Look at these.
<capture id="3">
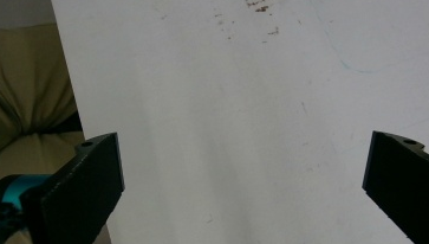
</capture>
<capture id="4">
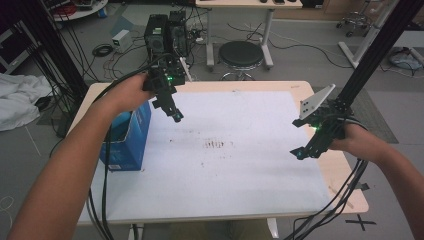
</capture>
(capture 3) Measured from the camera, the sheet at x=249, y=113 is 28.2 cm away.
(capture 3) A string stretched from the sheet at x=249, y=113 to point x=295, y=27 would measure 12.1 cm.
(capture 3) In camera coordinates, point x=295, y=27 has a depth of 30.7 cm.
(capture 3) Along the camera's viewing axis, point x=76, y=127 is 49.8 cm out.
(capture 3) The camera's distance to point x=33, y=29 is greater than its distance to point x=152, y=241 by 19.6 cm.
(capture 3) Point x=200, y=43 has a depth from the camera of 30.0 cm.
